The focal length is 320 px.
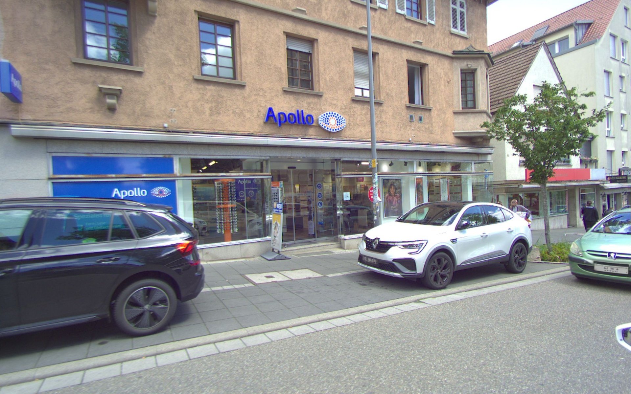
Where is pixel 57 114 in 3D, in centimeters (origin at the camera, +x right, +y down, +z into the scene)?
(-545, -172, 675)

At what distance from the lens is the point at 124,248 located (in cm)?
362

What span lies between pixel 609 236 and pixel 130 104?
10.6 metres

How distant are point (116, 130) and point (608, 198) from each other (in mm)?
31225

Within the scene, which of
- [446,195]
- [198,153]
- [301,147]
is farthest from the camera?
[446,195]

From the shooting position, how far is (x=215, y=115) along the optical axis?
8.41 meters

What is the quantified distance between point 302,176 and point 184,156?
7.95 m

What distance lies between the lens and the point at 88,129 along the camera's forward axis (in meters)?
6.85

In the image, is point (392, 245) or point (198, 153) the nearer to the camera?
point (392, 245)

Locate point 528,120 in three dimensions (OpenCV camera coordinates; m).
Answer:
(6.45, -2.31, 9.89)

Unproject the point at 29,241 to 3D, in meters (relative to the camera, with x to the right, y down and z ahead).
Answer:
(-2.88, 0.40, 3.24)

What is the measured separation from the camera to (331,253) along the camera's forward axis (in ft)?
29.3

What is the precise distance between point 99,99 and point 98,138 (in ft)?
2.74

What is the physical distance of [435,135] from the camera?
12.7 m

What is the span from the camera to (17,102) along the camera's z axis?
21.1ft

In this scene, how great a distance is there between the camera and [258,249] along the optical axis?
29.4 feet

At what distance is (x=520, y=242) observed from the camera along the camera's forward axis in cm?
735

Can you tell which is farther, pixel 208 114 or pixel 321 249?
pixel 321 249

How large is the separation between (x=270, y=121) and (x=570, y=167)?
62.7 ft

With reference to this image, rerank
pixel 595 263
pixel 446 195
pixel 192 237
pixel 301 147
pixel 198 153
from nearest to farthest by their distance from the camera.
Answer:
pixel 192 237 → pixel 595 263 → pixel 198 153 → pixel 301 147 → pixel 446 195

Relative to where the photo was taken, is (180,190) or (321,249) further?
(321,249)

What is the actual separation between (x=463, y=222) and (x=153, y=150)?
707cm

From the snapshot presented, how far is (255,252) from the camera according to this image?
8881mm
